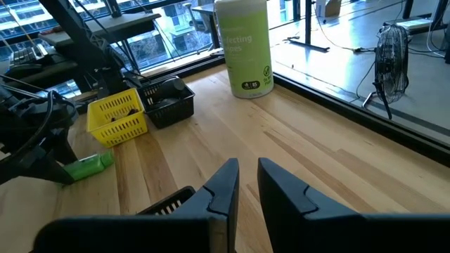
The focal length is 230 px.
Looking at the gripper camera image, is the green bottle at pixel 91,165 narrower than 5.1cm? Yes
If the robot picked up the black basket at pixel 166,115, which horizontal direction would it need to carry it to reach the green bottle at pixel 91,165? Left
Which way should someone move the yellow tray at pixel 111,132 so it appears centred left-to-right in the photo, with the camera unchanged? Right
